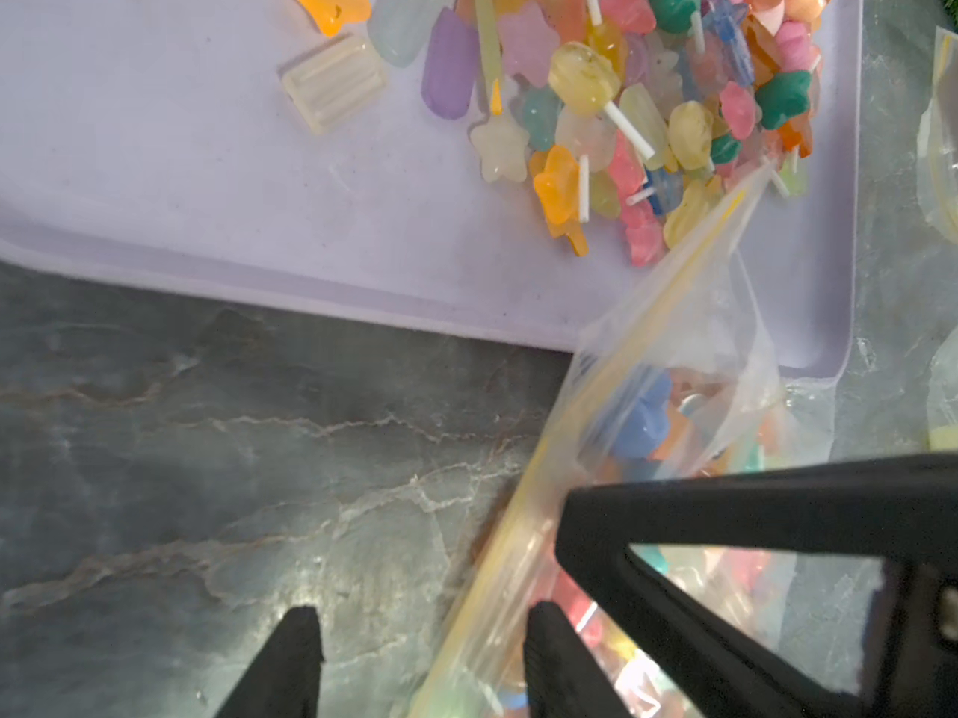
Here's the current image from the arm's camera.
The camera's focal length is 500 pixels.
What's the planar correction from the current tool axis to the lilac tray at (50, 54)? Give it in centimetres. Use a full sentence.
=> The in-plane displacement from the gripper axis to the lilac tray at (50, 54) amounts to 7.0 cm left and 9.2 cm up.
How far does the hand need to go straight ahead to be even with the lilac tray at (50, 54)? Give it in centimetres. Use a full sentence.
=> The fingertips would draw level with the lilac tray after a forward move of 4.9 cm.
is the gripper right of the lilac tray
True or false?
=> true
